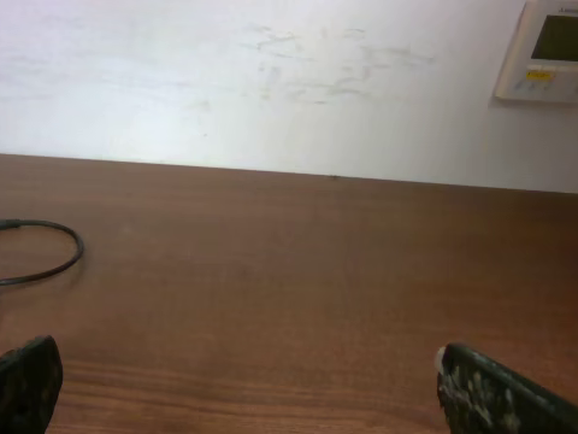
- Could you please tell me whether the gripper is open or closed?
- It is open.
- Find the distance between the wall panel at pixel (576, 48) and the spot at pixel (476, 157). Tell me briefly.
- 7.0 in
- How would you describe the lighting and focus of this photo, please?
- Dim, uneven lighting and slightly soft focus.
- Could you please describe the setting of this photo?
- It shows a brown wood-look surface against a scuffed white wall indoors.
